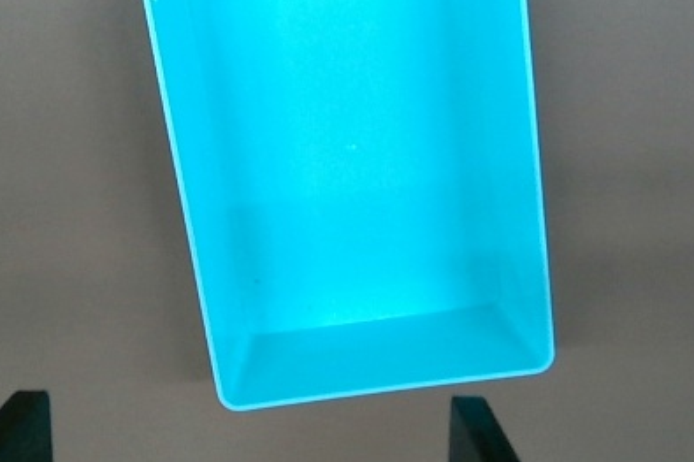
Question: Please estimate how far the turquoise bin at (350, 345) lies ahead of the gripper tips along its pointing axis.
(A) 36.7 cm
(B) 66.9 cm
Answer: A

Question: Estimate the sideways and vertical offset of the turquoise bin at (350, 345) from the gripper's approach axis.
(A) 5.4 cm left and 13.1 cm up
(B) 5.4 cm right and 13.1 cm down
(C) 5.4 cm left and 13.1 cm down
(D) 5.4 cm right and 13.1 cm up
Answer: B

